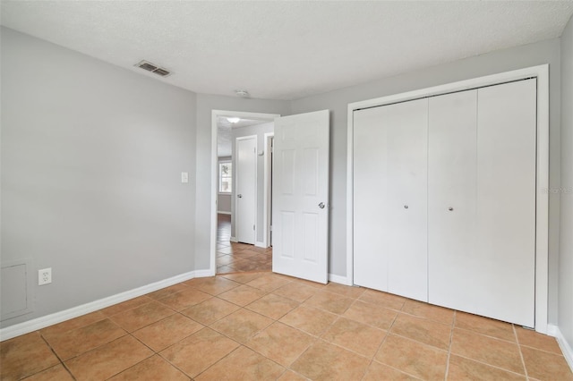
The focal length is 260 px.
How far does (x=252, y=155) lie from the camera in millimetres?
5020

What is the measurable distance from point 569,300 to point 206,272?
3.34 meters

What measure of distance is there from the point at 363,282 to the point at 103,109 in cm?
318

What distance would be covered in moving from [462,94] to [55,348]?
3815 millimetres

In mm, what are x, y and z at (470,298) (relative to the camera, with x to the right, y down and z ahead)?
(1651, 968, 2324)

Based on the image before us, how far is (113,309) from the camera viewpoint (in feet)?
7.84

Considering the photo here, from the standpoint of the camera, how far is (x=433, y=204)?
248cm

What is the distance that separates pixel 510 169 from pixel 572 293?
96 cm

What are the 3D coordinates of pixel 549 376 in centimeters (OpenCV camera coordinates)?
(161, 114, 158)

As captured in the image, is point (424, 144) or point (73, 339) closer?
point (73, 339)

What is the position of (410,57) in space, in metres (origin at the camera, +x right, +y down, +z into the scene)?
(1.12, -1.20, 2.35)

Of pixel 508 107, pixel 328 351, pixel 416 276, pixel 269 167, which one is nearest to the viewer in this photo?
pixel 328 351

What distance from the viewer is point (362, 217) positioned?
2920 millimetres

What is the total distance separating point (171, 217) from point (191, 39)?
1880 mm

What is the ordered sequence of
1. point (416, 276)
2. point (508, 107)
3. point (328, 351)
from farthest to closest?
point (416, 276) → point (508, 107) → point (328, 351)

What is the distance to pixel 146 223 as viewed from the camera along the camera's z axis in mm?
2766

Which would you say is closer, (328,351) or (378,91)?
(328,351)

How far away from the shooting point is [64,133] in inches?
85.7

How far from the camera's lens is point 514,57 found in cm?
215

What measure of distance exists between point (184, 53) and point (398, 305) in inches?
121

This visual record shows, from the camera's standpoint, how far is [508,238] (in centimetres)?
216

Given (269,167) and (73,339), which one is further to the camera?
(269,167)

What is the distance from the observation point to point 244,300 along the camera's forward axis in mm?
2625
